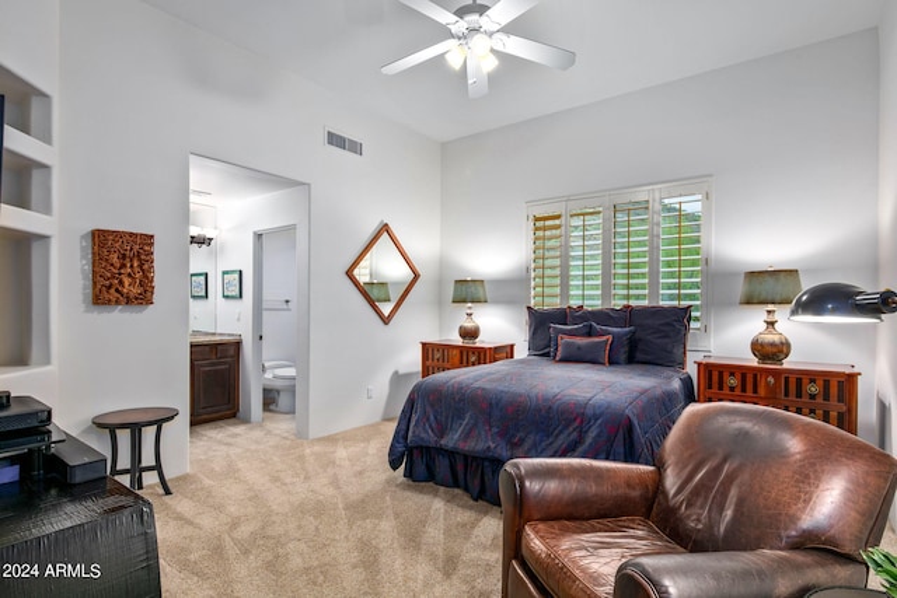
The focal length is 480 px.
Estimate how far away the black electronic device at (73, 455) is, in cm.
157.4
